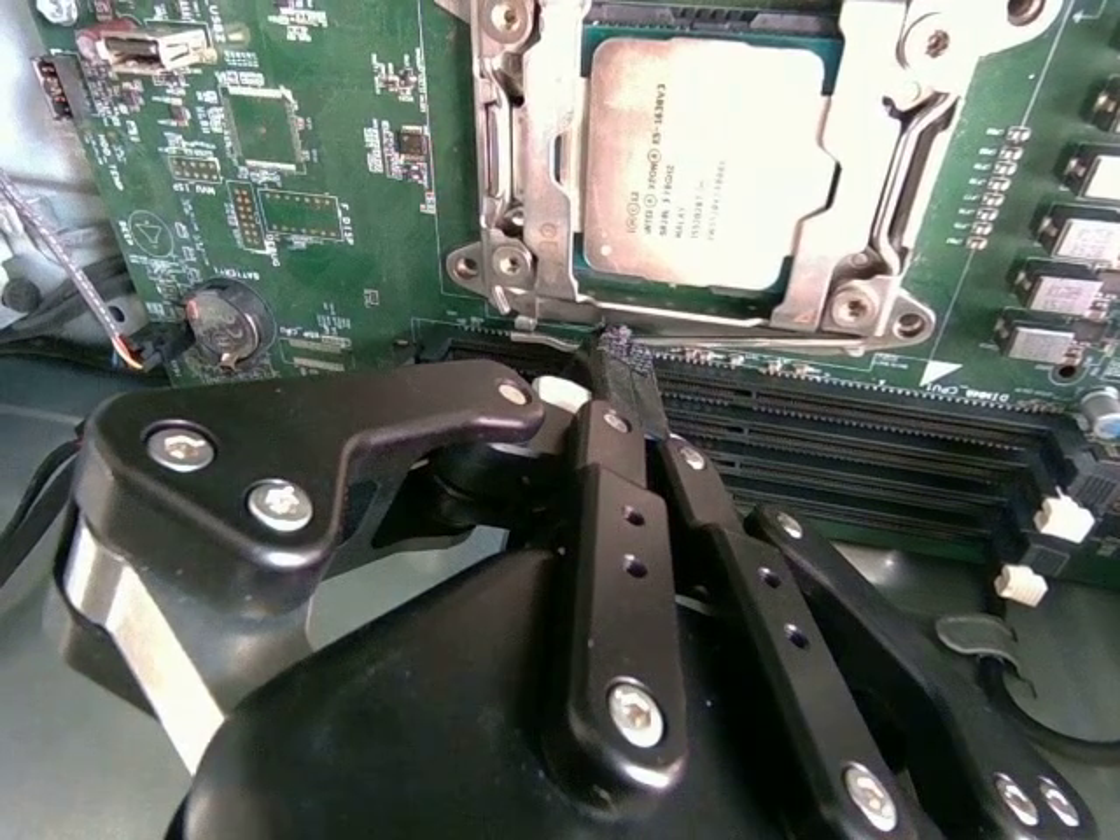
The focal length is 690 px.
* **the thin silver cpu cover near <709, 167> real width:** 4 cm
